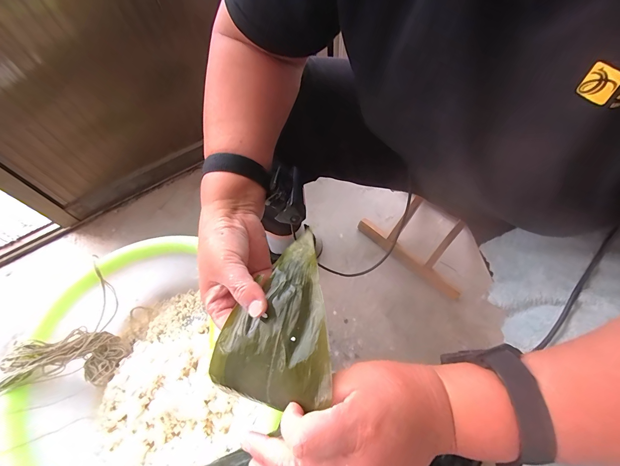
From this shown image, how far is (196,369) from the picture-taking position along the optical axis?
43.7 cm

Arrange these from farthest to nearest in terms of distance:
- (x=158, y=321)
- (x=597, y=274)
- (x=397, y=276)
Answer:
(x=397, y=276) → (x=158, y=321) → (x=597, y=274)

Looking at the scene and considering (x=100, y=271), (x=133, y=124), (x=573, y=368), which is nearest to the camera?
(x=573, y=368)

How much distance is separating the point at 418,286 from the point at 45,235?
1040 mm

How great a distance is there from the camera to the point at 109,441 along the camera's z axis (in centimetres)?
42.0

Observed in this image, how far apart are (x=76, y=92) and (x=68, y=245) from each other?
1.405 feet

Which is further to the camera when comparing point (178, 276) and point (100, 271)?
point (178, 276)

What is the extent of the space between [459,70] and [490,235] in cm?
28.2

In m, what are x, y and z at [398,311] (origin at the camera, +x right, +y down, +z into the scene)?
(0.227, 0.200, 0.746)

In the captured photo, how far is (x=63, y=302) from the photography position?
0.416 meters

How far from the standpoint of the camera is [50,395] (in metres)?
0.397

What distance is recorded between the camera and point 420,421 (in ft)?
0.642

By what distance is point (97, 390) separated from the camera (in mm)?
450

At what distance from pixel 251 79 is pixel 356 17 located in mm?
126

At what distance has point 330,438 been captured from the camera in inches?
6.96

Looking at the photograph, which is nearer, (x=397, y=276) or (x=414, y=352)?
(x=414, y=352)

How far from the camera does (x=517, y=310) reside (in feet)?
1.149

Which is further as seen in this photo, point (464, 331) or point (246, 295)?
point (464, 331)

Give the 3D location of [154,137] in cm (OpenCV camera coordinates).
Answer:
(-56.4, -34.6, 105.5)

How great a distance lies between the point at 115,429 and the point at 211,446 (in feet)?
0.505

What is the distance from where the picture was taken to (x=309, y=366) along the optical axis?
23.0 centimetres

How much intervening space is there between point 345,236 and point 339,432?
67.9cm

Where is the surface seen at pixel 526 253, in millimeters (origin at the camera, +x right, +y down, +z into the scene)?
(266, 26, 358)
